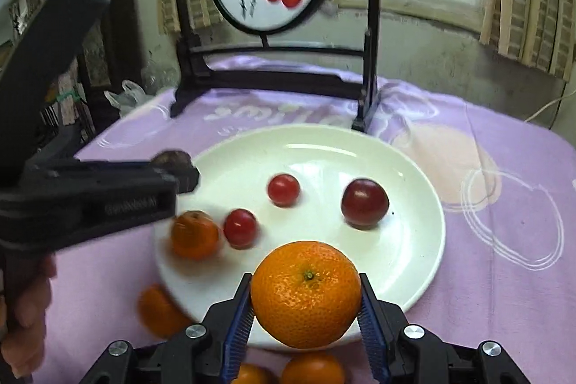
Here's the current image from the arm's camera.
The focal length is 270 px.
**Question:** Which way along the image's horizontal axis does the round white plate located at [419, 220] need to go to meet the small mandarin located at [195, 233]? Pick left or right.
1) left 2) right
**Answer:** 1) left

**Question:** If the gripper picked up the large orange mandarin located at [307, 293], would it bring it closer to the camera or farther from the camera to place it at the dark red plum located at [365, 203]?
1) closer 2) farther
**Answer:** 2) farther

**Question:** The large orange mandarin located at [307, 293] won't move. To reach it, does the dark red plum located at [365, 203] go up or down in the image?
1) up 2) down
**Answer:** 2) down

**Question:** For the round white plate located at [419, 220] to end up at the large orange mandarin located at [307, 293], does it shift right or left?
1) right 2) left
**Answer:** 2) left

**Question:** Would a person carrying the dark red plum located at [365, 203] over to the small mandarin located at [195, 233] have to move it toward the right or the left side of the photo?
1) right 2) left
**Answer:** 2) left

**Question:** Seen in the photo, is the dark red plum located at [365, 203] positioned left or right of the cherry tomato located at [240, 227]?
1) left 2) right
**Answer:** 2) right

